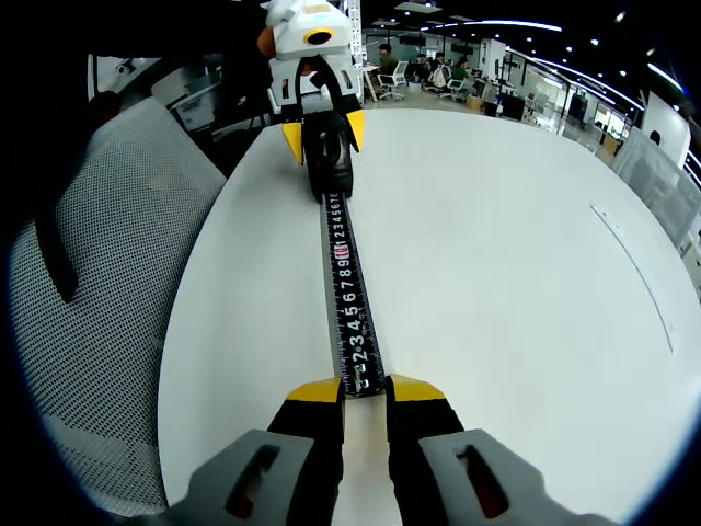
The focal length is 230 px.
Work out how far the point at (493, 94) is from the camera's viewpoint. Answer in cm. 286.6 cm
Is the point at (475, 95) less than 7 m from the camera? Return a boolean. true
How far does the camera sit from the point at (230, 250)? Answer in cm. 20.1 cm
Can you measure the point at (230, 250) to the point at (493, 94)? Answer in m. 4.968 m
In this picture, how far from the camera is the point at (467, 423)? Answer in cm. 10.3 cm
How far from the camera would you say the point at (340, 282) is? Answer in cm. 15.4 cm
